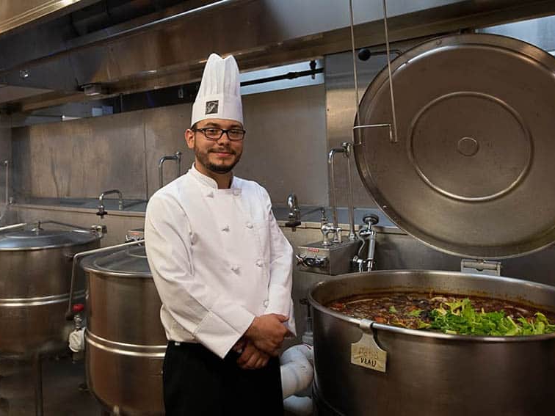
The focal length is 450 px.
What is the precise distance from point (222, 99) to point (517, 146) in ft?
3.72

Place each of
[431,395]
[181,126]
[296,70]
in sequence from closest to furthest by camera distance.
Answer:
[431,395]
[296,70]
[181,126]

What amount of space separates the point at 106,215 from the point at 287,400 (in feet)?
8.08

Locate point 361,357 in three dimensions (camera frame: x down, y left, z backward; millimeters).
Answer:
(414, -232, -1252)

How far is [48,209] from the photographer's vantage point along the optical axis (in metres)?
4.51

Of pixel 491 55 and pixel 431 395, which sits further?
pixel 491 55

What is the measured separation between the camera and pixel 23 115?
5314mm

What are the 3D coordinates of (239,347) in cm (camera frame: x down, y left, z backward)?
(46, 13, -149)

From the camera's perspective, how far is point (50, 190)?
514cm

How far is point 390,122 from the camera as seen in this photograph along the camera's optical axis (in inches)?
76.1

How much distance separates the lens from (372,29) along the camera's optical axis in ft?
7.62

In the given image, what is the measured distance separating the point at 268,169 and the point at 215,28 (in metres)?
1.04

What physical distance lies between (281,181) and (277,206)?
18 centimetres

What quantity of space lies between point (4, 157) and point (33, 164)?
0.31 meters

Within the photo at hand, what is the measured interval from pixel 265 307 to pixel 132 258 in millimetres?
898

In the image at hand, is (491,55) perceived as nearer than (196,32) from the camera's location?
Yes

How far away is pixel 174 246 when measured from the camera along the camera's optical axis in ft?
4.87

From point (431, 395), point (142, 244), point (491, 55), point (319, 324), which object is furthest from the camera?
point (142, 244)

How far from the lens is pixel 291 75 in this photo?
3.10 metres

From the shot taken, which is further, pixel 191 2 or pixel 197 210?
pixel 191 2

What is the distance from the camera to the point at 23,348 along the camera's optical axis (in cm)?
273

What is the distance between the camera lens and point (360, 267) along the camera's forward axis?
2.25 m

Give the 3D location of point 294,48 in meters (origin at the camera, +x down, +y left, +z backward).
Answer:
(-0.99, -0.10, -2.78)
